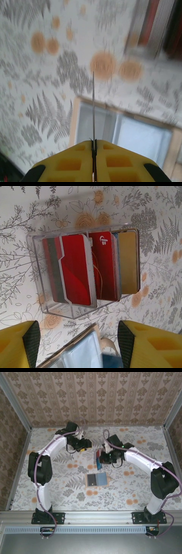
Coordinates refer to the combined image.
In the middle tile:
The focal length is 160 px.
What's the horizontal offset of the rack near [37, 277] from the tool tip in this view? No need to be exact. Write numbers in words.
left: five centimetres
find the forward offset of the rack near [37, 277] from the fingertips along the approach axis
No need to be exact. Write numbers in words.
eleven centimetres
